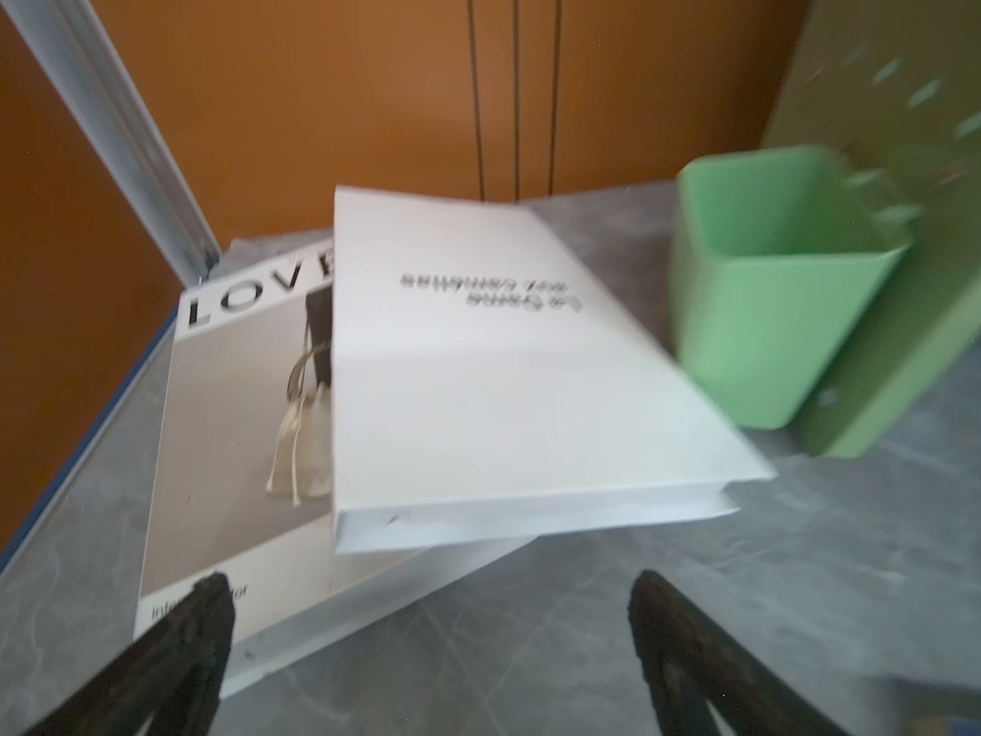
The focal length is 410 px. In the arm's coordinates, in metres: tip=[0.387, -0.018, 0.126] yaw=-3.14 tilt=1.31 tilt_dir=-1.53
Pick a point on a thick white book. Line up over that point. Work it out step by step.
Thick white book: pixel (241, 476)
Where the gripper would land: (467, 708)
Offset right in the picture ≈ -0.101 m
Offset up in the picture ≈ 0.080 m
Picture right, in the arm's axes = (cos(yaw), sin(yaw)) = (cos(-3.14), sin(-3.14)) = (-1.000, -0.002)
Picture up, in the arm's axes = (-sin(yaw), cos(yaw)) = (0.002, -1.000)
Move = offset right * picture right + offset up * picture up = -0.101 * (-1.000, -0.002) + 0.080 * (0.002, -1.000) = (0.101, -0.080) m
Goal = tip + move = (0.387, -0.018) + (0.101, -0.080) = (0.488, -0.098) m
Length of the move = sqrt(0.101^2 + (-0.080)^2) = 0.129 m
Lined up before moving (within 0.02 m)? 0.129 >= 0.02, so no
